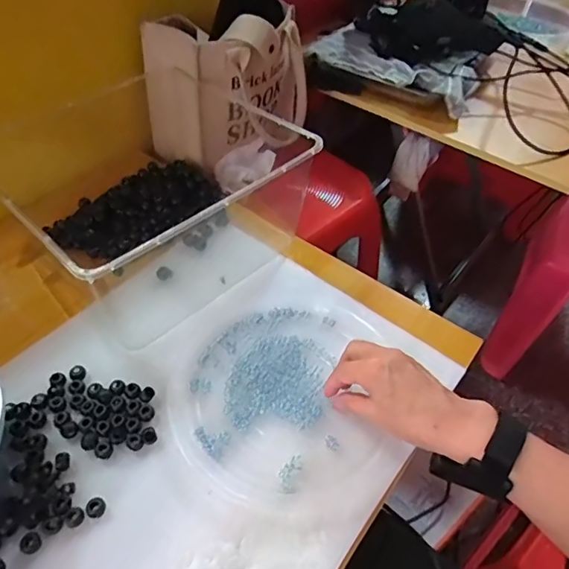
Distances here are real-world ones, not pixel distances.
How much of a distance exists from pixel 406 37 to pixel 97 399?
0.81 m

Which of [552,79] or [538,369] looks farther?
[538,369]

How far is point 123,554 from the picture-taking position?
1.399 ft

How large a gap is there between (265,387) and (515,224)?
0.93m

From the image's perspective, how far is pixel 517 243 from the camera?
1210mm

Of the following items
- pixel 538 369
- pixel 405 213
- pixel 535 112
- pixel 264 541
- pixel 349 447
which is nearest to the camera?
pixel 264 541

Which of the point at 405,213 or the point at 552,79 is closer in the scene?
the point at 552,79

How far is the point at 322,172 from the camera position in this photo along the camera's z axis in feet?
2.92

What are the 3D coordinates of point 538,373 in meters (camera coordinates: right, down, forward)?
(0.630, 0.220, 1.199)

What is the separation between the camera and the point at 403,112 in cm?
85.0

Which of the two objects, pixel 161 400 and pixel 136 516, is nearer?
pixel 136 516

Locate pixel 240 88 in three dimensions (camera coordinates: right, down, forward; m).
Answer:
(-0.066, -0.294, 0.726)

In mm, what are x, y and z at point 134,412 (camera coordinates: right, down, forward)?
(-154, 132, 497)

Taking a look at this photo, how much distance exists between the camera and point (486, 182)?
126.2 cm

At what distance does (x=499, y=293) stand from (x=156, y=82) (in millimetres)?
986

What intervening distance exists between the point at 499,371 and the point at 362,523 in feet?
2.68

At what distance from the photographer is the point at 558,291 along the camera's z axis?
94.6 cm

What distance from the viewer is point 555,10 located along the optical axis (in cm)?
112.4

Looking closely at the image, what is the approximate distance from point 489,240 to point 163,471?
103.9 cm

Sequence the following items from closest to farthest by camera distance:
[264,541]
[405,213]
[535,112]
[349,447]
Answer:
[264,541] < [349,447] < [535,112] < [405,213]

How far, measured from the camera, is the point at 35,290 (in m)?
0.67

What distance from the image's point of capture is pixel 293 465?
46.9 cm

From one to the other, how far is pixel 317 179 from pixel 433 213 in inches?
17.53
